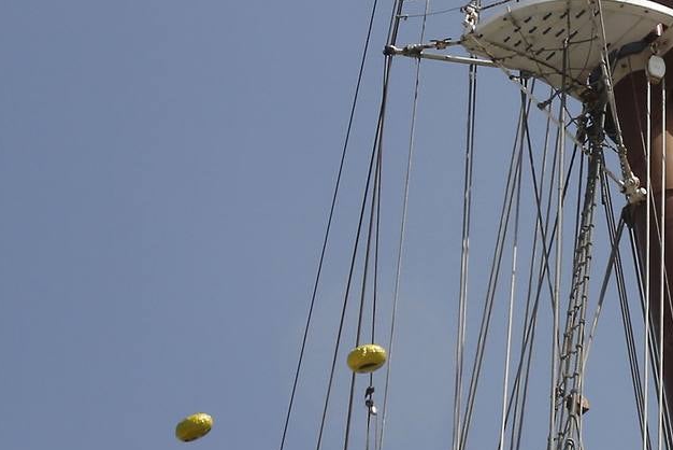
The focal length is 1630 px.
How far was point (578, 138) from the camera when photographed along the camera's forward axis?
17.6 metres

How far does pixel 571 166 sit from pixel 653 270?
2137 mm

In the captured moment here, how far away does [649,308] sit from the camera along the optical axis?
1526 centimetres

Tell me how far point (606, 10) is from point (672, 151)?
62.4 inches

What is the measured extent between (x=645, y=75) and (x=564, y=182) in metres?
1.39

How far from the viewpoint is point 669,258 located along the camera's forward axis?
622 inches

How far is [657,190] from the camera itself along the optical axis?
16.3m

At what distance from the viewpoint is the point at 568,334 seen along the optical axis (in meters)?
15.9

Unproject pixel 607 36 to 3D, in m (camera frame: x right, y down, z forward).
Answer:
(2.81, -1.96, 17.07)

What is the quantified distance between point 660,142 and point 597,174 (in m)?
0.84

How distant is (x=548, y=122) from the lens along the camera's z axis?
1774cm

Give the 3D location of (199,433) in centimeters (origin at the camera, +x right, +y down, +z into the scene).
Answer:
(-148, 223, 1765)

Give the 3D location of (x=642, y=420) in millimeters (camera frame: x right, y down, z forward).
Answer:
(3006, 1916, 16442)

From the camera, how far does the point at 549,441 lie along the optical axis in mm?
15333

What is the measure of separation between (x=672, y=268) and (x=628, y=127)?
6.60 ft

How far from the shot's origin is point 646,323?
15138 millimetres

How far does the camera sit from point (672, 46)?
677 inches

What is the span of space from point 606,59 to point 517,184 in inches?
99.1
